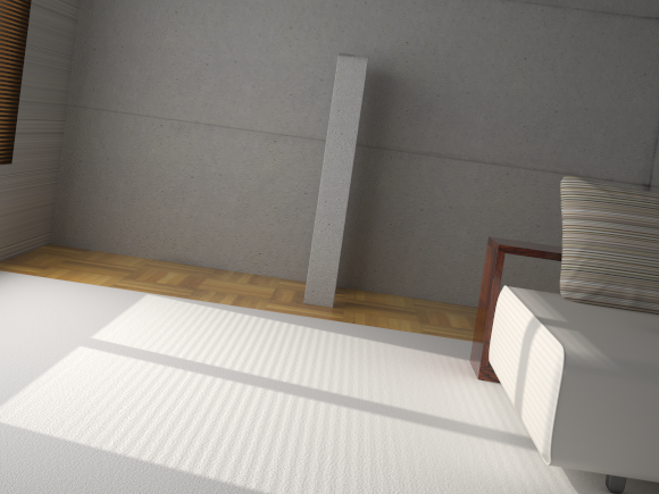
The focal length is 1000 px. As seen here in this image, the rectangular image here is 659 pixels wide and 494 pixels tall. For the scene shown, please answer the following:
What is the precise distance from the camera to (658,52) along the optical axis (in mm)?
7437

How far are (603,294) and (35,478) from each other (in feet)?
9.51

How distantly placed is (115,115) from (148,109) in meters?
0.26

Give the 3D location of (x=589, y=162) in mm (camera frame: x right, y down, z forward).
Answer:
(1933, -630, 7547)

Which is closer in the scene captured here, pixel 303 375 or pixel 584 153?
pixel 303 375

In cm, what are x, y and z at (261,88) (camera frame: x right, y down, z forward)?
(-51, -121, 755)

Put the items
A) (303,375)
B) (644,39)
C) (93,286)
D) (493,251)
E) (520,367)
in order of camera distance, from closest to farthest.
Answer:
(520,367)
(303,375)
(493,251)
(93,286)
(644,39)

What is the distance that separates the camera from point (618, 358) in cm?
372

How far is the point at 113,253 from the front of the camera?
7719 mm

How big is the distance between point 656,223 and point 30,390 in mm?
3071

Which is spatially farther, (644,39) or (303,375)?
(644,39)

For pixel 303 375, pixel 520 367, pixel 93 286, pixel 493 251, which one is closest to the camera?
pixel 520 367

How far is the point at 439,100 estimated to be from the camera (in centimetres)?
752

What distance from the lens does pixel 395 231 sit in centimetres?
765

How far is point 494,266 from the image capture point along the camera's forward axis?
5262 millimetres

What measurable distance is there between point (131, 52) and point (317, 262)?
7.52ft

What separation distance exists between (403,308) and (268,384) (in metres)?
2.69

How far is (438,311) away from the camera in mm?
7242

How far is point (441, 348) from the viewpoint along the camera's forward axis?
599cm

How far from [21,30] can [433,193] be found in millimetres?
3204

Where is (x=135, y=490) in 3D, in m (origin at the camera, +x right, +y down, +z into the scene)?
(-0.60, 0.75, 3.15)

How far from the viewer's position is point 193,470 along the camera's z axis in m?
3.39

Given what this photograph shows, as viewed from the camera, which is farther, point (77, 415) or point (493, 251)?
point (493, 251)
